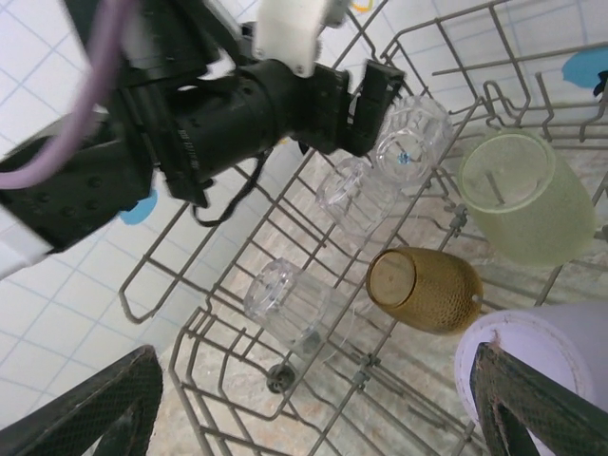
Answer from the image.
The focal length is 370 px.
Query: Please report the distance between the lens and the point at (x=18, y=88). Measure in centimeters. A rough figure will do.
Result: 58 cm.
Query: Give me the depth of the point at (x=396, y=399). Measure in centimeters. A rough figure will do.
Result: 35 cm.
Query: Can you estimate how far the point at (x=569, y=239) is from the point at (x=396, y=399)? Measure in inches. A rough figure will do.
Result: 8 in.
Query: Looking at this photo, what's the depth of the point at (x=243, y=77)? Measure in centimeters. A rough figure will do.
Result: 24 cm.
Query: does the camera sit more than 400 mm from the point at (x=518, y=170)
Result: No.
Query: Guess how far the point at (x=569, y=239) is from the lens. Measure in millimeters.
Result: 256 mm.
